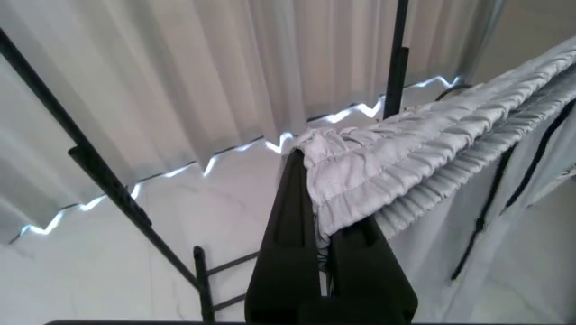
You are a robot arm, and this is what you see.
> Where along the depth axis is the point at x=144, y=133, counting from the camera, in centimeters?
135.4 cm.
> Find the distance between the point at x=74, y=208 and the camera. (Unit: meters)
1.437 m.
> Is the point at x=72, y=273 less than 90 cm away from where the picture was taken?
No.
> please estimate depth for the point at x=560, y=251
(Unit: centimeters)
101.5 cm.
